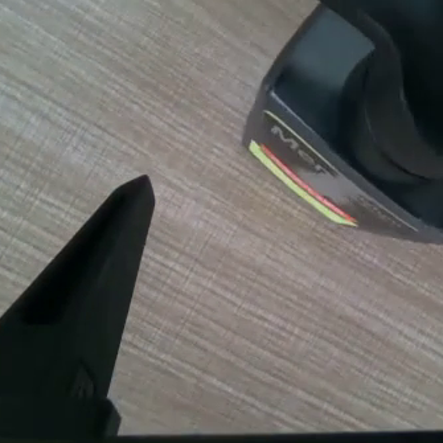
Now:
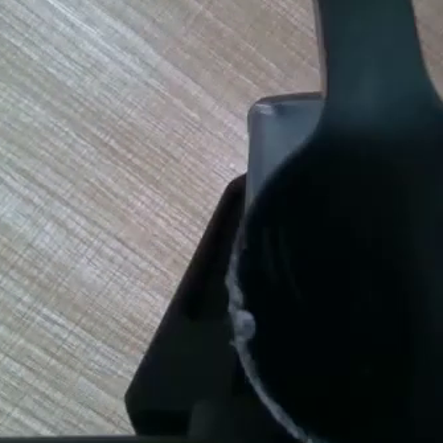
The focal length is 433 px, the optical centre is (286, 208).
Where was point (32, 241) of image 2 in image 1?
[20, 133]
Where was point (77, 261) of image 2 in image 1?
[63, 149]
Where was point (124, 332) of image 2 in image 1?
hidden
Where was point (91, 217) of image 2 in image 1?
[71, 108]
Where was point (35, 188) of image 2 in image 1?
[15, 85]
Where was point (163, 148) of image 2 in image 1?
[129, 38]
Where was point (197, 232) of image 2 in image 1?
[171, 114]
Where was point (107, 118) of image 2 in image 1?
[73, 13]
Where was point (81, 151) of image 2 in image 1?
[53, 47]
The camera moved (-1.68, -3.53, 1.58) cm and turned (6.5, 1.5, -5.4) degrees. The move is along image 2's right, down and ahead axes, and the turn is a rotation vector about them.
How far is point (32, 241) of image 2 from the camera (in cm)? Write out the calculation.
Same point in image 1: (20, 133)
Lens distortion: small
With the camera's turn undone = (20, 133) rotated by (-6.5, -1.5, 5.4) degrees = (15, 157)
Disparity in y = 157 - 241 = -84 px
Pixels from centre = 157 - 208 = -51 px
Depth = (focal length * move down - pixels from centre * move ahead) / disparity = (433 * (-3.53) - (-51) * 1.58) / (-84) = (-1528.49 - (-80.58)) / (-84) = -1447.91 / (-84) = 17.2 cm
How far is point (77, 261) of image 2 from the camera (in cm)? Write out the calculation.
Same point in image 1: (63, 149)
Lens distortion: small
With the camera's turn undone = (63, 149) rotated by (-6.5, -1.5, 5.4) degrees = (55, 177)
Disparity in y = 177 - 261 = -84 px
Pixels from centre = 177 - 208 = -31 px
Depth = (focal length * move down - pixels from centre * move ahead) / disparity = (433 * (-3.53) - (-31) * 1.58) / (-84) = (-1528.49 - (-48.98)) / (-84) = -1479.51 / (-84) = 17.6 cm
